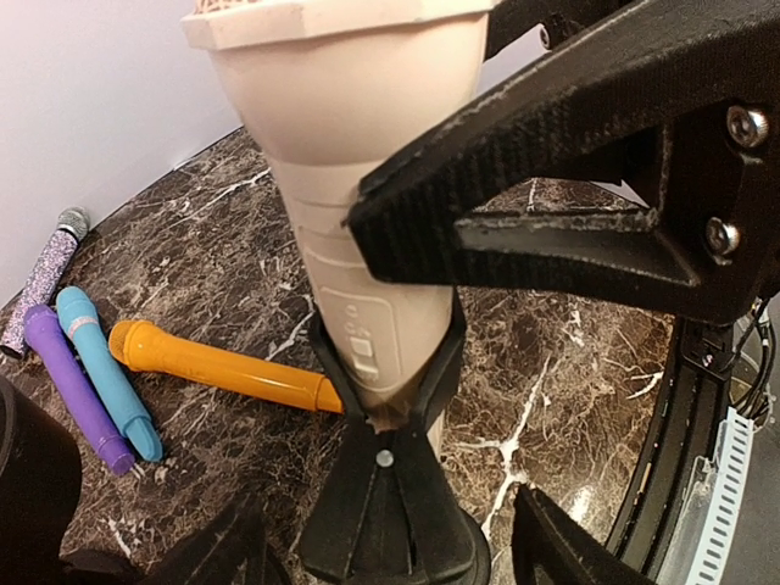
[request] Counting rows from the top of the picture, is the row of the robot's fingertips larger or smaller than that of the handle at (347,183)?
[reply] Larger.
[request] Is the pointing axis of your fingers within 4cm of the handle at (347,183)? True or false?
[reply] False.
